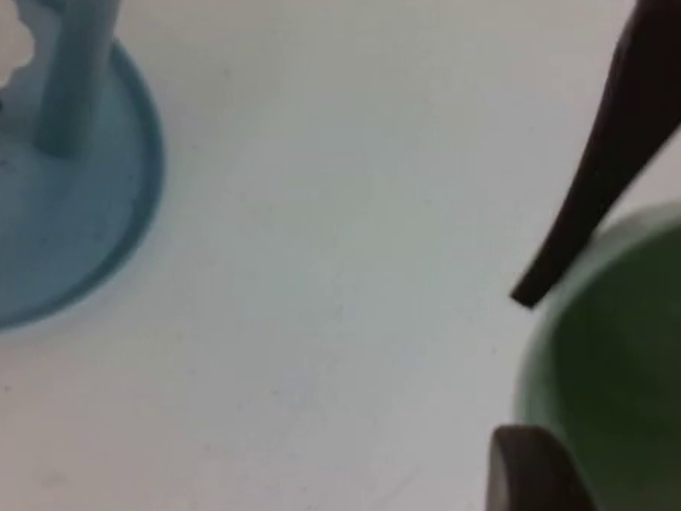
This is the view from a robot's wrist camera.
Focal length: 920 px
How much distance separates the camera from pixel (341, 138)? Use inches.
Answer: 18.2
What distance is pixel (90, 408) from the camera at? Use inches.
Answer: 14.1
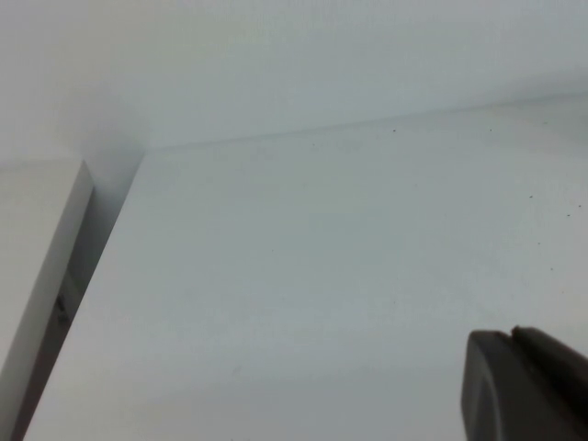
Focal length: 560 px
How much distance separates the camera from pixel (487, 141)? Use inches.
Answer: 20.3
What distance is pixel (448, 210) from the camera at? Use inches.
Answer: 17.2
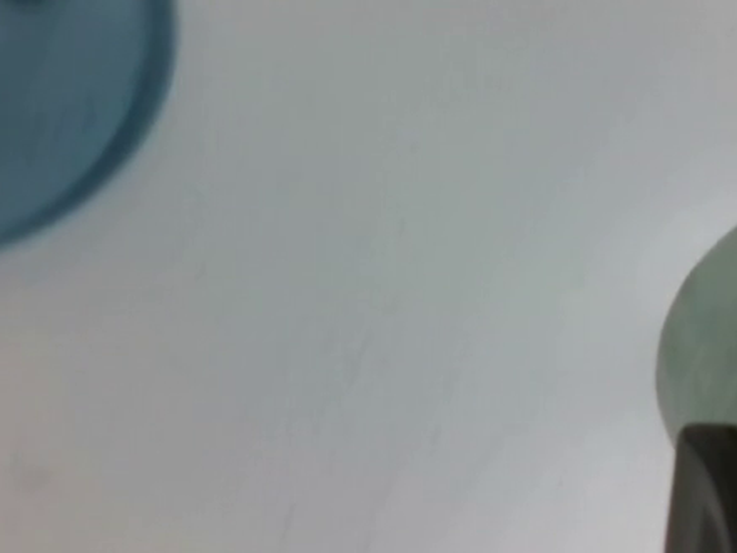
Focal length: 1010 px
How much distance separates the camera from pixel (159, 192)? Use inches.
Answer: 12.7
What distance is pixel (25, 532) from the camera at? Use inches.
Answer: 10.8
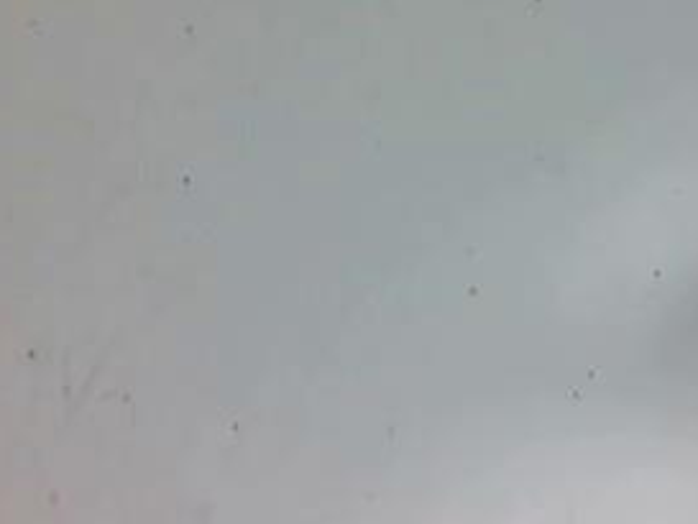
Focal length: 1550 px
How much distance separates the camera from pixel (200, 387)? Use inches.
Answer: 12.9
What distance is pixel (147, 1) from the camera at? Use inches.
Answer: 13.5
